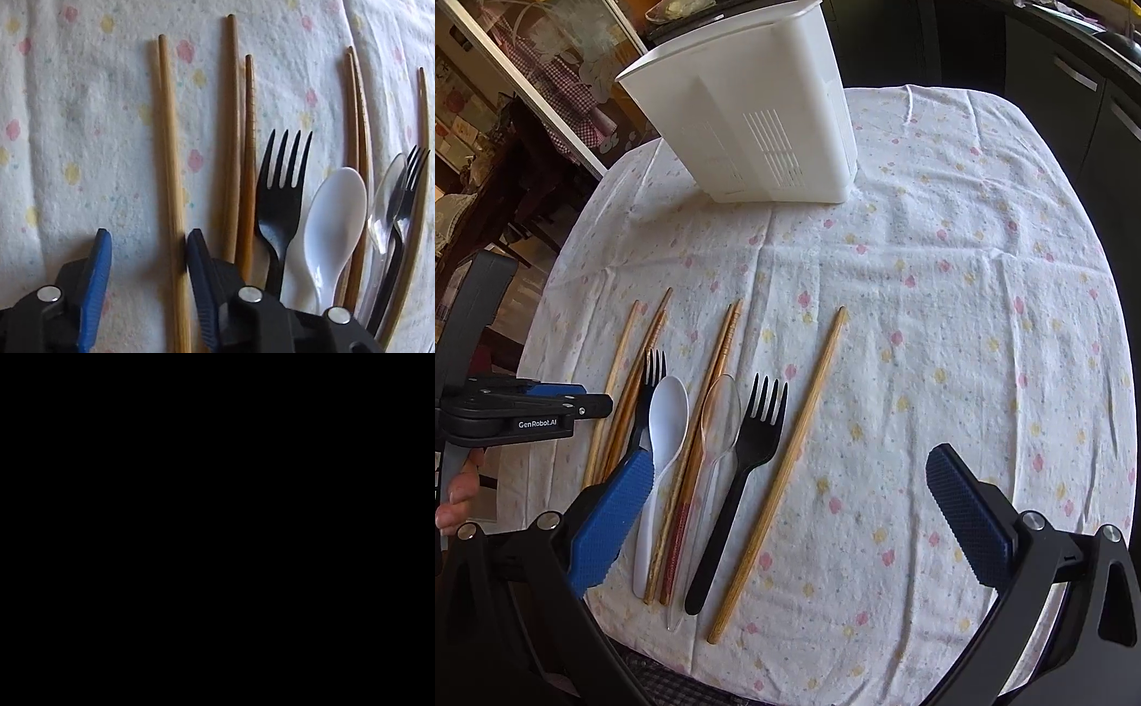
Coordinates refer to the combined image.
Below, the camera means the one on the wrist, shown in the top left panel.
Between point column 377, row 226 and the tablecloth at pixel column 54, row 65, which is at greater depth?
point column 377, row 226
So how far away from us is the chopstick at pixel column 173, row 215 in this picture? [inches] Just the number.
5.1
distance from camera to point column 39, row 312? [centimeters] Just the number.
6.4
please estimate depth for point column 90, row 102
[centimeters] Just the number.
11.8
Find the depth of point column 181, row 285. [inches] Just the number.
5.2
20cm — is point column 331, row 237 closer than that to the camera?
Yep.
